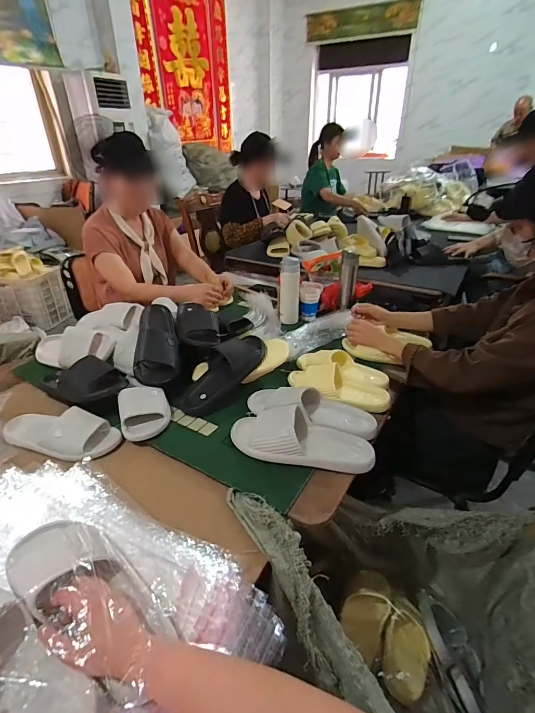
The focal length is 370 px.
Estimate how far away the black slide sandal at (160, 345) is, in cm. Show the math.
Edges: (162, 304), (153, 386)
Real span ≈ 20.9 cm
Span in the image = √((162 - 153)² + (386 - 304)²) = 82 px
Distance = focal length × real span / span in the image = 370 × 20.9 / 82 = 94.3 cm
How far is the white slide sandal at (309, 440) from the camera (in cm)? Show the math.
Edges: (230, 430), (374, 451)
Real span ≈ 29.1 cm
Span in the image = √((374 - 230)² + (451 - 430)²) = 146 px
Distance = focal length × real span / span in the image = 370 × 29.1 / 146 = 73.7 cm
